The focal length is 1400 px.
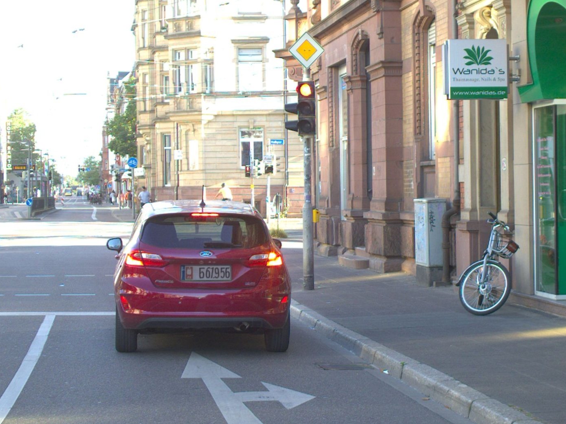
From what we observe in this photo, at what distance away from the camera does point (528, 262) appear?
16.9 m

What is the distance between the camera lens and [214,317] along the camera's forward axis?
12933mm

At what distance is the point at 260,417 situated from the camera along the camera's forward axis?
9646 mm

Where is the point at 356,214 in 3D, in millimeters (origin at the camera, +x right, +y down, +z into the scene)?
(1517, 62, 28962)

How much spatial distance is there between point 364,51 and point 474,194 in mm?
7106

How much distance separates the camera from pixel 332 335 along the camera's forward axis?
1547 centimetres

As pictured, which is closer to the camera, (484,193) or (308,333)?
(308,333)

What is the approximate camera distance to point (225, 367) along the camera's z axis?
492 inches

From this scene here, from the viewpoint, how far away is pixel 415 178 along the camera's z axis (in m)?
23.6

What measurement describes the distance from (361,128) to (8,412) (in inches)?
693

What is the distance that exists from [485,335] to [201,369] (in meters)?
3.29

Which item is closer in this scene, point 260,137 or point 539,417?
point 539,417

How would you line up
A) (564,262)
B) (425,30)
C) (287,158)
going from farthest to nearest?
1. (287,158)
2. (425,30)
3. (564,262)

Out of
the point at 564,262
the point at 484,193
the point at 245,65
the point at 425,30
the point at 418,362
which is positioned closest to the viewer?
the point at 418,362

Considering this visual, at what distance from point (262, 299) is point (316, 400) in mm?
2546

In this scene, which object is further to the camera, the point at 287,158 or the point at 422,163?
the point at 287,158

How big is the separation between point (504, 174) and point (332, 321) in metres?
4.42

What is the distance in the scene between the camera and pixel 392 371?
40.5ft

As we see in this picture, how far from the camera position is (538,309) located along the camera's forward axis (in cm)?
1644

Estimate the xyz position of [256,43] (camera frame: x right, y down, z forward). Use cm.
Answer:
(-136, -853, 7158)

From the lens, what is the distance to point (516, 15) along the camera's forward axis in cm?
1757

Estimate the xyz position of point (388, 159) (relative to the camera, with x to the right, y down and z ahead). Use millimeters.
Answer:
(1831, -909, 24258)

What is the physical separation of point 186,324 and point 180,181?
65.9 m
